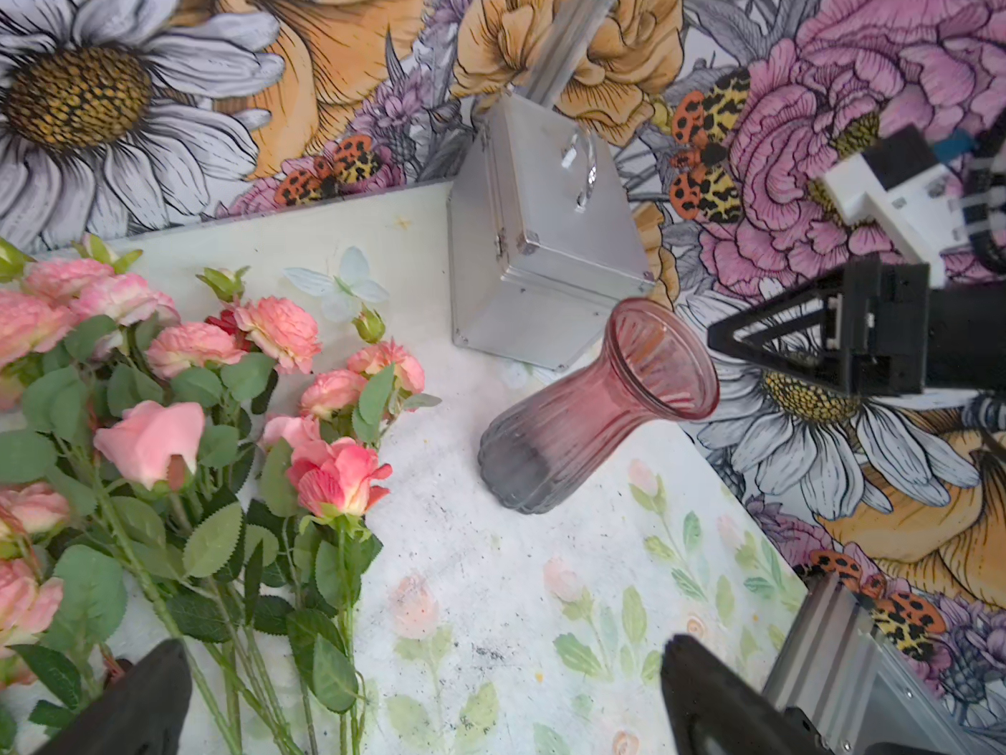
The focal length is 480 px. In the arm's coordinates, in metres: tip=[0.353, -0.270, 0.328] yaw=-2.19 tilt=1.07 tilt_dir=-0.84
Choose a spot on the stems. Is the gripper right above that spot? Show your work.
Stems: pixel (278, 728)
Spot straight below the gripper: (273, 703)
Offset right in the image ≈ 0.003 m
Offset up in the image ≈ -0.013 m
Image right, in the arm's axes = (cos(yaw), sin(yaw)) = (cos(-2.19), sin(-2.19)) = (-0.580, -0.814)
Image up, in the arm's axes = (-sin(yaw), cos(yaw)) = (0.814, -0.580)
Move = offset right · image right + offset up · image up = 0.003 · (-0.580, -0.814) + (-0.013) · (0.814, -0.580) = (-0.012, 0.005) m
New position = tip + move = (0.353, -0.270) + (-0.012, 0.005) = (0.341, -0.265) m
Distance to move = √((-0.012)² + 0.005²) = 0.013 m
Lined up (within 0.02 m)? 0.013 < 0.02, so yes
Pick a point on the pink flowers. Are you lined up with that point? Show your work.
Pink flowers: pixel (147, 442)
Spot straight below the gripper: (273, 703)
Offset right in the image ≈ -0.106 m
Offset up in the image ≈ 0.132 m
Image right, in the arm's axes = (cos(yaw), sin(yaw)) = (cos(-2.19), sin(-2.19)) = (-0.580, -0.814)
Image up, in the arm's axes = (-sin(yaw), cos(yaw)) = (0.814, -0.580)
Move = offset right · image right + offset up · image up = -0.106 · (-0.580, -0.814) + 0.132 · (0.814, -0.580) = (0.169, 0.010) m
New position = tip + move = (0.353, -0.270) + (0.169, 0.010) = (0.522, -0.260) m
Distance to move = √(0.169² + 0.010²) = 0.169 m
Lined up (within 0.02 m)? 0.169 ≥ 0.02, so no
